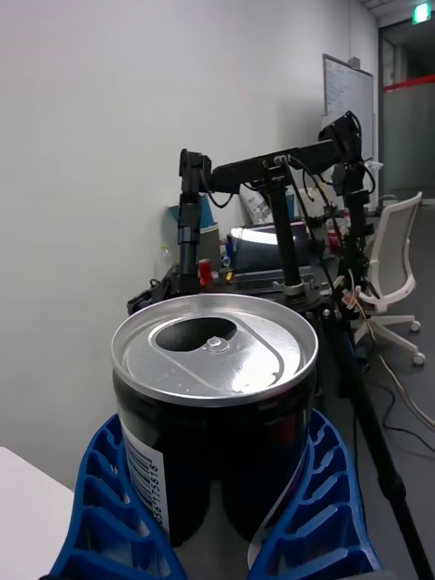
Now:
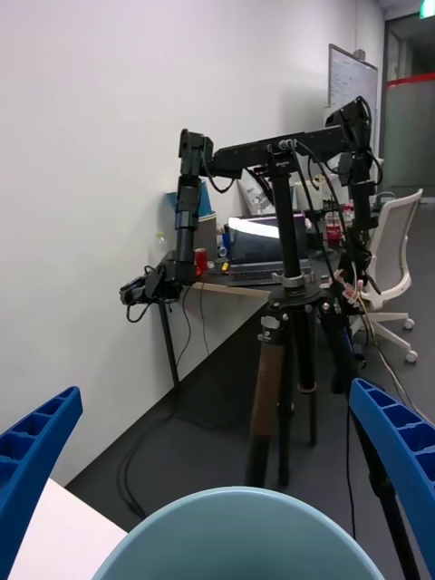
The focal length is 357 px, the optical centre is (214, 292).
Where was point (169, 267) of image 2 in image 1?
[173, 281]
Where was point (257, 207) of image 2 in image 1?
[259, 216]
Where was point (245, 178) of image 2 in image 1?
[244, 191]
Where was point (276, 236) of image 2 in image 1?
[277, 245]
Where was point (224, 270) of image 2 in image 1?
[228, 280]
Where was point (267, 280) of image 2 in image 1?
[269, 288]
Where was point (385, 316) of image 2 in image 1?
[391, 319]
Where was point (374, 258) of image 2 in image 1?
[376, 262]
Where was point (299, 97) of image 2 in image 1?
[296, 106]
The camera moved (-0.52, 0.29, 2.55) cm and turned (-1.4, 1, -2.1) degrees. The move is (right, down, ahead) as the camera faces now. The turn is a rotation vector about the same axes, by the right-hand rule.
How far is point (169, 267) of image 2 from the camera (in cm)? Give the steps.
Match in image 1: (173, 281)
Lens distortion: small
With the camera's turn undone = (173, 281) rotated by (1.4, -1, 2.1) degrees = (167, 271)
Parallax in y = 271 - 267 = 4 px, too small to triangulate
Depth by eye ≈ 59.8 cm
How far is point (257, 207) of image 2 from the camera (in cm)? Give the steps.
Match in image 1: (259, 216)
Lens distortion: small
With the camera's turn undone = (259, 216) rotated by (1.4, -1, 2.1) degrees = (256, 209)
Parallax in y = 209 - 207 = 2 px, too small to triangulate
Depth by eye ≈ 230.0 cm
